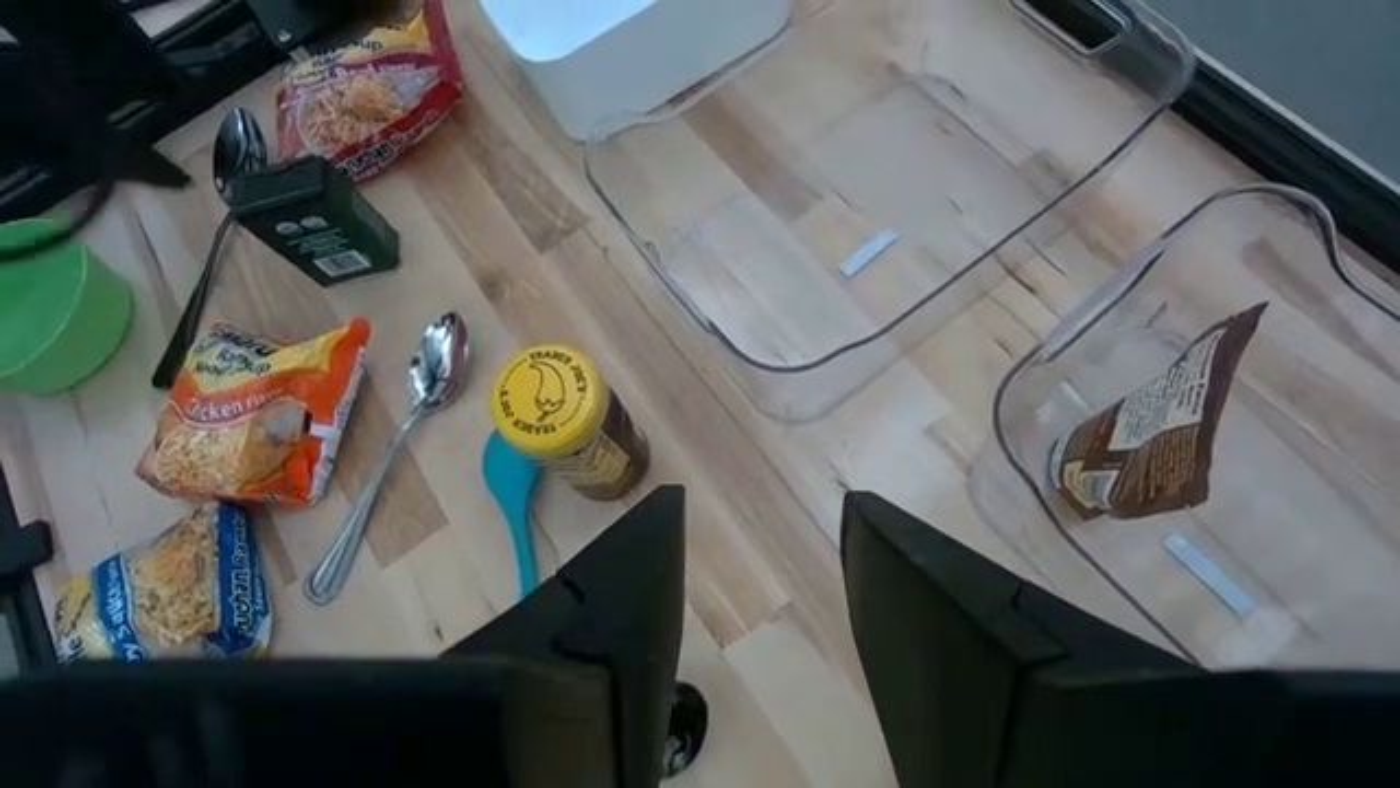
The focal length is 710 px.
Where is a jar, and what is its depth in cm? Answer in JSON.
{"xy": [561, 414], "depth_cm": 29.7}
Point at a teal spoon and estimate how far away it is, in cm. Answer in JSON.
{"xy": [508, 482], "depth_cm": 39.3}
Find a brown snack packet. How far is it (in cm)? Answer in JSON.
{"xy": [1129, 462], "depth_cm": 29.2}
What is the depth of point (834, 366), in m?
0.403
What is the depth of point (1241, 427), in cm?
36.0
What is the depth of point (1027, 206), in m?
0.420
